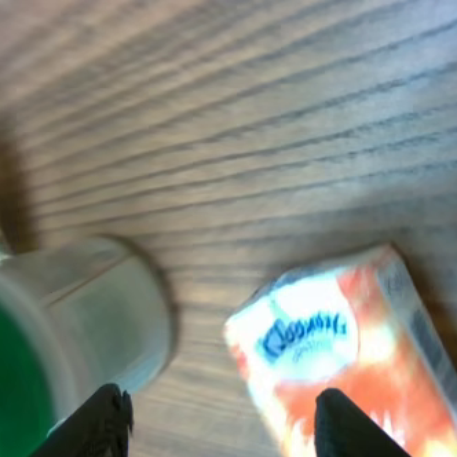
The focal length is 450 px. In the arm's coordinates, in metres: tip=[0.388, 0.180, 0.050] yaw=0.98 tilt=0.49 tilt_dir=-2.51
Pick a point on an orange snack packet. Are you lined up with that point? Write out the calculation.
Orange snack packet: pixel (329, 329)
Going straight down, the gripper lands at: (288, 342)
Offset right in the image ≈ 0.011 m
Offset up in the image ≈ 0.006 m
Image right, in the arm's axes = (cos(yaw), sin(yaw)) = (cos(0.98), sin(0.98)) = (0.557, 0.830)
Image up, in the arm's axes = (-sin(yaw), cos(yaw)) = (-0.830, 0.557)
Move = offset right * image right + offset up * image up = 0.011 * (0.557, 0.830) + 0.006 * (-0.830, 0.557) = (0.001, 0.012) m
Target = tip + move = (0.388, 0.180) + (0.001, 0.012) = (0.389, 0.192) m
Distance to move = sqrt(0.001^2 + 0.012^2) = 0.012 m
Lined up (within 0.02 m)? 0.012 < 0.02, so yes
